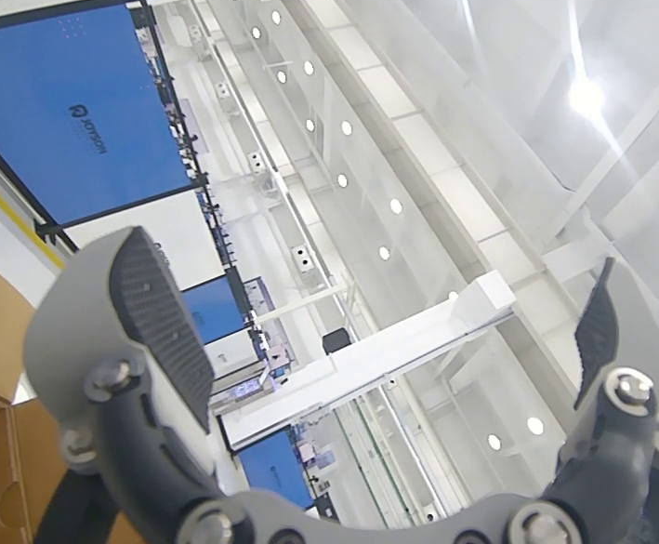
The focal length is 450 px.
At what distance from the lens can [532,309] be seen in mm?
5533

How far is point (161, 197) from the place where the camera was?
3388 millimetres

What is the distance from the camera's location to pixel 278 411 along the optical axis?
18.997 feet

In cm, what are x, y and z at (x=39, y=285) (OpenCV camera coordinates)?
(-177.6, 7.8, 287.0)

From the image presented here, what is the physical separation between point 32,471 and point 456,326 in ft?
18.46

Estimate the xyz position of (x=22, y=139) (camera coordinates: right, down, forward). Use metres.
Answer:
(-1.706, -0.737, 2.537)

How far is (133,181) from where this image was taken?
10.285 feet

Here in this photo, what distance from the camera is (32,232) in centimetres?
297.7

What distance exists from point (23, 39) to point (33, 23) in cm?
9.8

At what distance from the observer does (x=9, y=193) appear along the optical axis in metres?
2.77

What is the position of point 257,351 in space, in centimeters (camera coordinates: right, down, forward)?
(-92.2, 102.9, 601.0)

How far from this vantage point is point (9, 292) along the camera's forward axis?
55.5 cm

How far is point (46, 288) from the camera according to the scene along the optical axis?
2926 mm

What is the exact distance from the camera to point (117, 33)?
2289 mm
